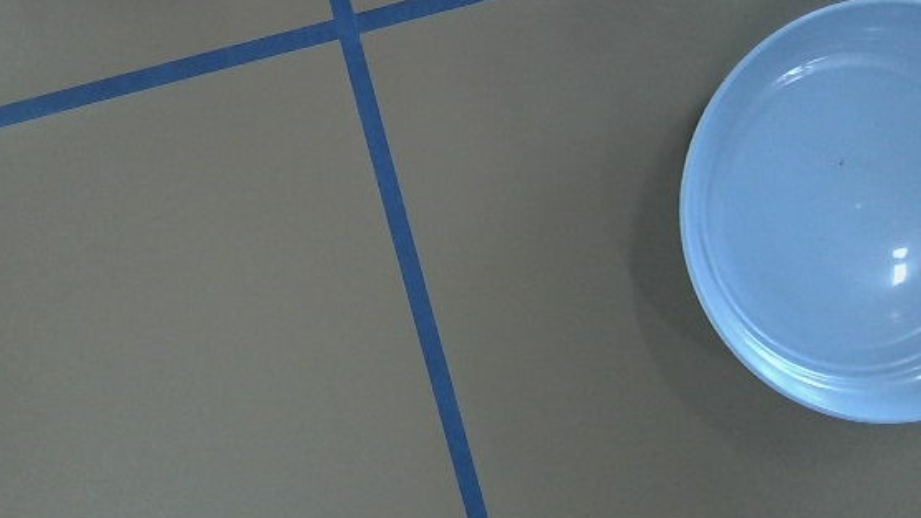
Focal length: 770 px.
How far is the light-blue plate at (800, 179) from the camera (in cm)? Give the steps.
True size ≈ 17.7 cm
Edges: (800, 19), (800, 402)
Apparent size = 402 - 19 = 383 px
Distance from the camera = focal length × true size / apparent size = 770 × 17.7 / 383 = 35.6 cm
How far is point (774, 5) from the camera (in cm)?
38.0
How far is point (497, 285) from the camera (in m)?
0.376
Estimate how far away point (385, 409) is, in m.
0.375
